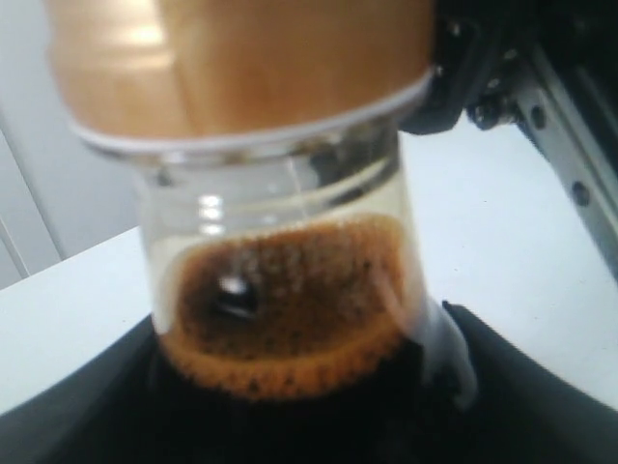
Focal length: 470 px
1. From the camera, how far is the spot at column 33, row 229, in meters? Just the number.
0.831
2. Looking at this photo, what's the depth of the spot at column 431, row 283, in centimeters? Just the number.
35.7
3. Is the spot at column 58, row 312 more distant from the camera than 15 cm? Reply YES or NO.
YES
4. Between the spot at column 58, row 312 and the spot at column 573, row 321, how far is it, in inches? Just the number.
14.5
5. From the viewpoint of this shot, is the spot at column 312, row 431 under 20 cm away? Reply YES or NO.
YES
